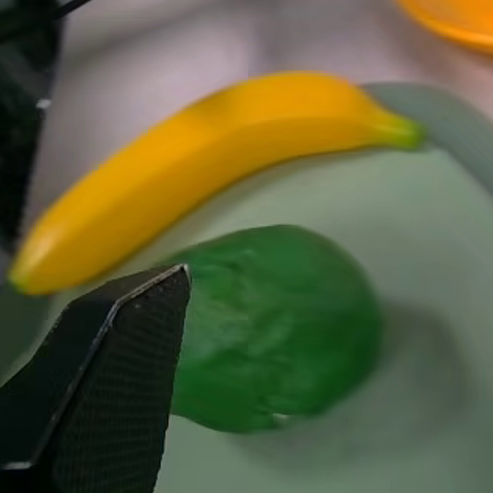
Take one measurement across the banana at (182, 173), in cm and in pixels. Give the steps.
Physical size ≈ 13.8 cm
Opposite edges: (25, 238), (367, 98)
Apparent size = √((367 - 25)² + (238 - 98)²) = 370 px
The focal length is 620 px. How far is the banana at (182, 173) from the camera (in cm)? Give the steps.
Distance from the camera = focal length · physical size / apparent size = 620 · 13.8 / 370 = 23.1 cm
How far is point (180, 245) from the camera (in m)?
0.240
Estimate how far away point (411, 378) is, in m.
0.181
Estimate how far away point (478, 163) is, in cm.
23.1
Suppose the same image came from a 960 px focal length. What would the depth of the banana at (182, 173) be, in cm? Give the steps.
Distance from the camera = focal length · physical size / apparent size = 960 · 13.8 / 370 = 35.8 cm
